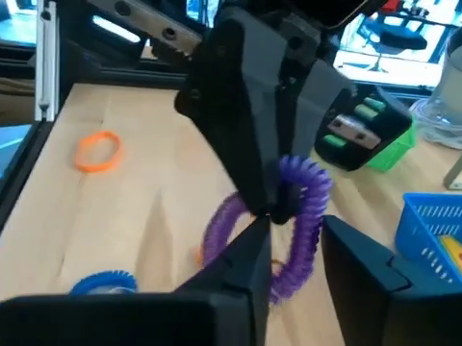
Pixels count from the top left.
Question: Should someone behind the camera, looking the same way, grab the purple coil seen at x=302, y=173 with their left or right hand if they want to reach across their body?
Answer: Left

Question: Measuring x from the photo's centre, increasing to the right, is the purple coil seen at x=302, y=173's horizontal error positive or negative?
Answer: Positive

